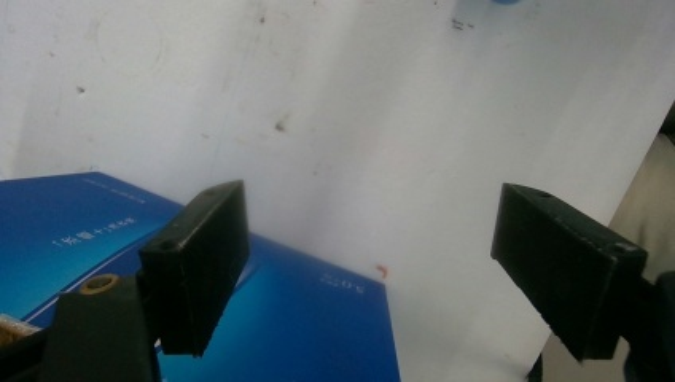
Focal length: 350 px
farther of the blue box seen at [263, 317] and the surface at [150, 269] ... the blue box seen at [263, 317]
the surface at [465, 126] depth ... 25.0 centimetres
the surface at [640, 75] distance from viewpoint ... 23.8 centimetres
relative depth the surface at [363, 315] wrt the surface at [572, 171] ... -4.1 centimetres
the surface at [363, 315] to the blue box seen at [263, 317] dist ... 6.8 centimetres
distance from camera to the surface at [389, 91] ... 24.8 centimetres
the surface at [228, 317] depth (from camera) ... 16.0 centimetres
